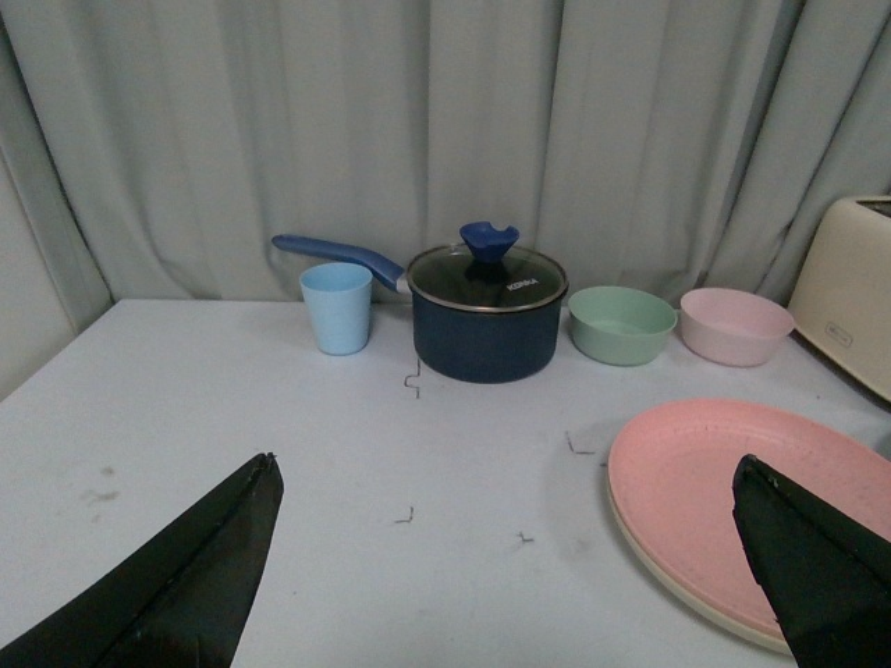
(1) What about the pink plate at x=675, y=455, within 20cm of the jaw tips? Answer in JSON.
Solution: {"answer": false}
